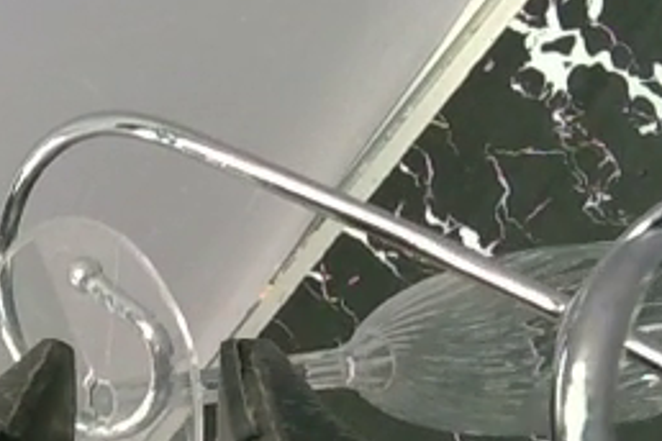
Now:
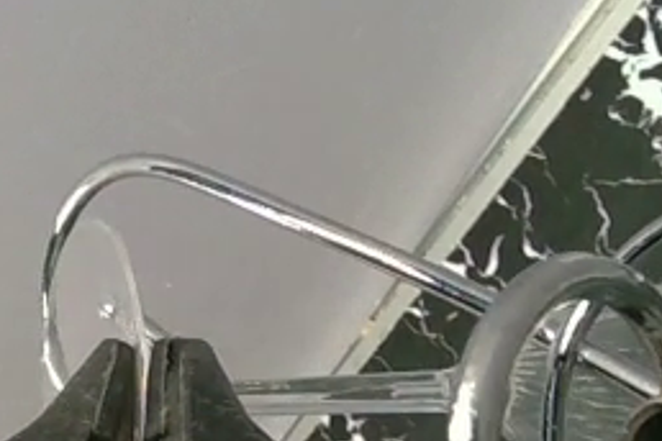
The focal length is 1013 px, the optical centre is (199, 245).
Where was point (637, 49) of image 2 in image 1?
[540, 23]
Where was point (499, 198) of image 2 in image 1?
[401, 165]
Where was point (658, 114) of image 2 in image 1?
[558, 86]
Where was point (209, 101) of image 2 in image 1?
[118, 59]
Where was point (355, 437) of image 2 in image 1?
hidden
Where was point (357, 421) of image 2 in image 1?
hidden
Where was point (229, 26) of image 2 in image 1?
out of view
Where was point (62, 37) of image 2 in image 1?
out of view
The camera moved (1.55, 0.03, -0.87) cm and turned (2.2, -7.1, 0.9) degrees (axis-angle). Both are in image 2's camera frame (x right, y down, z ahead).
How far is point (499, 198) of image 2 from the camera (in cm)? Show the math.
Match in image 1: (401, 165)
Lens distortion: small
With the camera's turn undone = (401, 165) rotated by (-2.2, 7.1, -0.9) degrees = (534, 198)
Parallax in x = 534 - 499 = 35 px
Pixels from centre = 534 - 199 = 335 px
Depth = (focal length * move right - pixels from centre * move ahead) / parallax = (1013 * 1.55 - 335 * (-0.87)) / 35 = (1570.15 - (-291.45)) / 35 = 1861.6 / 35 = 53.2 cm
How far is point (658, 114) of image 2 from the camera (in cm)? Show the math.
Match in image 1: (558, 86)
Lens distortion: small
With the camera's turn undone = (558, 86) rotated by (-2.2, 7.1, -0.9) degrees = (702, 111)
Parallax in x = 702 - 658 = 44 px
Pixels from centre = 702 - 199 = 503 px
Depth = (focal length * move right - pixels from centre * move ahead) / parallax = (1013 * 1.55 - 503 * (-0.87)) / 44 = (1570.15 - (-437.61)) / 44 = 2007.76 / 44 = 45.6 cm
